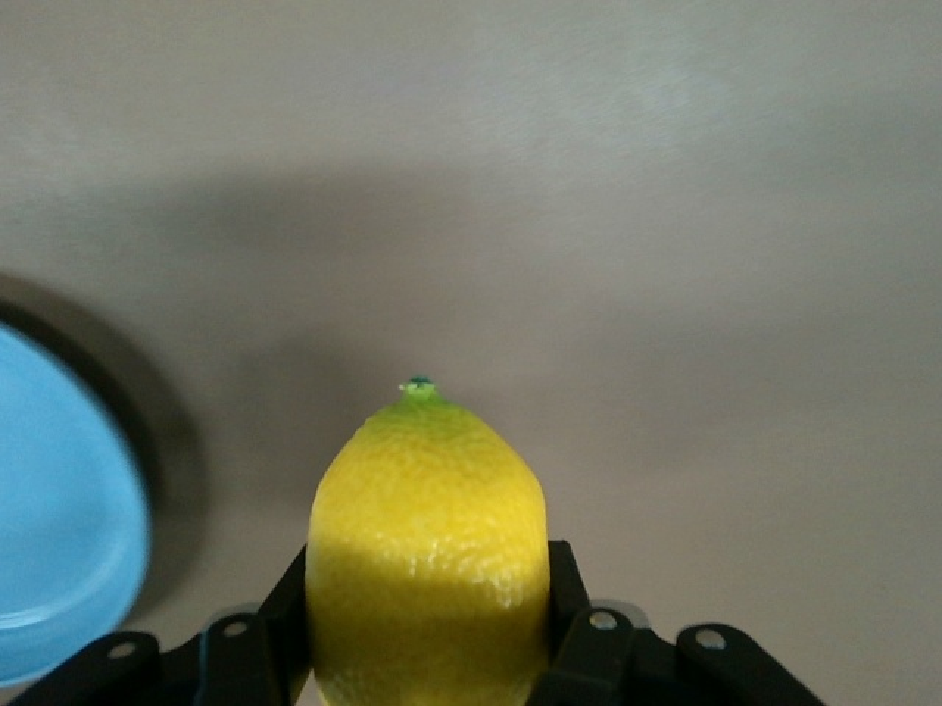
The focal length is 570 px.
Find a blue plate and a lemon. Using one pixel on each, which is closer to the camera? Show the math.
Blue plate: at (74, 499), depth ≈ 25.9 cm
Lemon: at (427, 580), depth ≈ 11.2 cm
Comparison: 11.2 < 25.9
Answer: lemon
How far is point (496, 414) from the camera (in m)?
0.27
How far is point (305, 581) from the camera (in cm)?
13.0
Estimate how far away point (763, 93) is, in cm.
22.9
